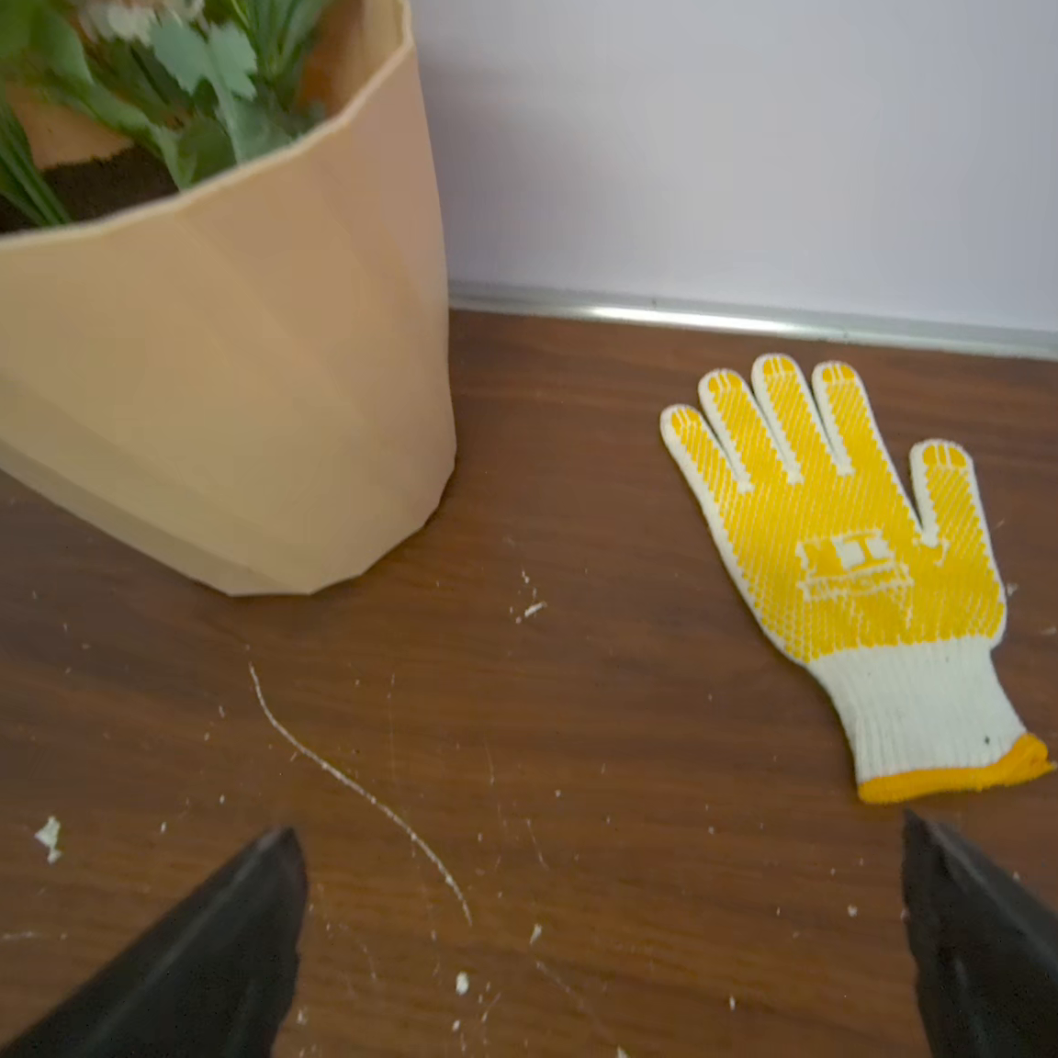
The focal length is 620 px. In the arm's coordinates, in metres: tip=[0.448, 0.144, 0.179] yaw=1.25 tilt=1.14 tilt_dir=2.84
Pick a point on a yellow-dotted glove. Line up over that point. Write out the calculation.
Yellow-dotted glove: pixel (872, 589)
Spot straight below the gripper: (608, 960)
Gap right in the image ≈ 0.121 m
Gap up in the image ≈ 0.130 m
Image right, in the arm's axes = (cos(yaw), sin(yaw)) = (cos(1.25), sin(1.25)) = (0.315, 0.949)
Image up, in the arm's axes = (-sin(yaw), cos(yaw)) = (-0.949, 0.315)
Move = gap right * image right + gap up * image up = 0.121 * (0.315, 0.949) + 0.130 * (-0.949, 0.315) = (-0.085, 0.156) m
Goal = tip + move = (0.448, 0.144) + (-0.085, 0.156) = (0.363, 0.300) m
Length of the move = sqrt((-0.085)^2 + 0.156^2) = 0.178 m
Lined up before moving (within 0.02 m)? 0.178 >= 0.02, so no
